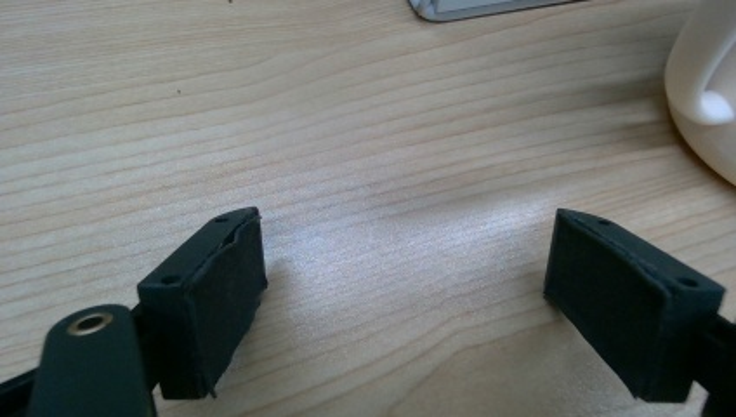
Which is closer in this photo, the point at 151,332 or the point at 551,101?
the point at 151,332

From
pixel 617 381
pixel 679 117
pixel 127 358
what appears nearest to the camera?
pixel 127 358

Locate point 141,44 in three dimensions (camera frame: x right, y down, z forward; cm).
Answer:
(-9.0, -6.5, 14.9)

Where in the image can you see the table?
(348, 112)

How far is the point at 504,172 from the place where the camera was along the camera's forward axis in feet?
0.40

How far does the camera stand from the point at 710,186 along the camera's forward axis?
119mm

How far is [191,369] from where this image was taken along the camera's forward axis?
0.206 ft

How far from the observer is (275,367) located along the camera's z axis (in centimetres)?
9.3

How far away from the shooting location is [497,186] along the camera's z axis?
0.389ft

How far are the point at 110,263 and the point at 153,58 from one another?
8.4cm

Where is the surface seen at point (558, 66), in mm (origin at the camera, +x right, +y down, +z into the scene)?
(73, -55, 144)

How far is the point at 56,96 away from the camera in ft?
0.44

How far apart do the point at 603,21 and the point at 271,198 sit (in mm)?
155

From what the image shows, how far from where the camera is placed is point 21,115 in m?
0.13

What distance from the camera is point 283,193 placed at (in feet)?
0.38

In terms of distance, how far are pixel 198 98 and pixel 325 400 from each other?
110 millimetres

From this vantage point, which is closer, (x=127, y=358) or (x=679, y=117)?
(x=127, y=358)

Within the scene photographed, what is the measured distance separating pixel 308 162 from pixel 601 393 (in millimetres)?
102
